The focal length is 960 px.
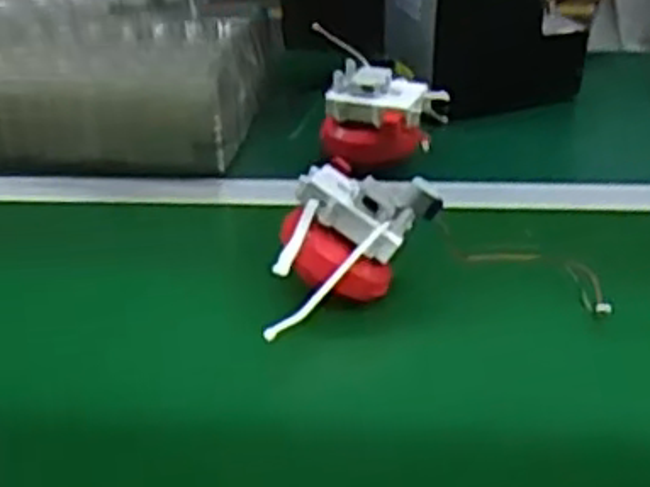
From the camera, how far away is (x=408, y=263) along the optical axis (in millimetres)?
952

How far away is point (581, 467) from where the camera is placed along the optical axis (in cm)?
98.9

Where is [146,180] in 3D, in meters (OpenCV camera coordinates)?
(-0.172, -0.061, 0.909)

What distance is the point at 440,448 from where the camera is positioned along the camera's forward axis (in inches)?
38.39

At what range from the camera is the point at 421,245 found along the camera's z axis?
95.4 cm

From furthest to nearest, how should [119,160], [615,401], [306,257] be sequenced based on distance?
[615,401] > [119,160] > [306,257]

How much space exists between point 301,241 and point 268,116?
33.2 centimetres

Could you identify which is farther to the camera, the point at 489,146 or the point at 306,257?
the point at 489,146

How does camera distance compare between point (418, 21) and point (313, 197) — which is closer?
point (313, 197)

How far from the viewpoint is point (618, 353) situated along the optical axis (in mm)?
986

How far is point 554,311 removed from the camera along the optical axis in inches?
37.90

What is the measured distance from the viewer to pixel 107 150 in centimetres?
89.5

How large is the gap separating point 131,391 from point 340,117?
35.9 cm

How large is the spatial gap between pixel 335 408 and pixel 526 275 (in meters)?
0.232

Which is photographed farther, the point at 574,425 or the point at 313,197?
the point at 574,425

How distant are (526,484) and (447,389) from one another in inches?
4.86

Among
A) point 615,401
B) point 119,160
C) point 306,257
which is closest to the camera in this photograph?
point 306,257

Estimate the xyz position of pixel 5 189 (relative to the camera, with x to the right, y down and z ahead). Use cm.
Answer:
(-30.5, -5.2, 89.2)

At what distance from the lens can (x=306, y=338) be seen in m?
0.976

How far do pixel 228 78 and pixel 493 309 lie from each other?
34.5 centimetres

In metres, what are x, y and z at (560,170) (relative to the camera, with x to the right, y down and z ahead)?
(0.236, -0.074, 0.986)

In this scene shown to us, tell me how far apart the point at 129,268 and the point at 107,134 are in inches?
5.90

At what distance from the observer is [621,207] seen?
0.953m
